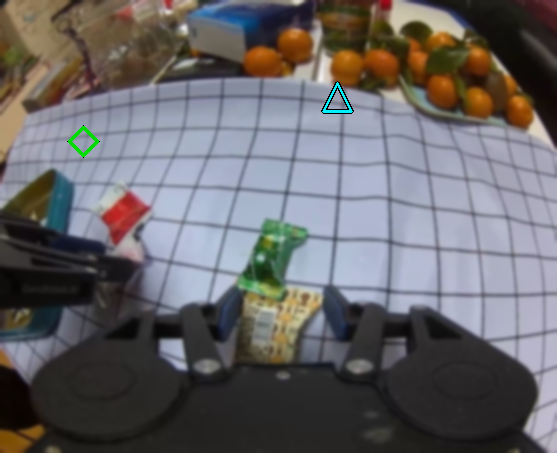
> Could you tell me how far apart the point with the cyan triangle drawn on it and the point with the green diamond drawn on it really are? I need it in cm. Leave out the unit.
33.9
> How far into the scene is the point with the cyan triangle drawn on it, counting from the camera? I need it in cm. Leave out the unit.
23.4
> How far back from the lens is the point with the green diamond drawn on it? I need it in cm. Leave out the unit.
26.9
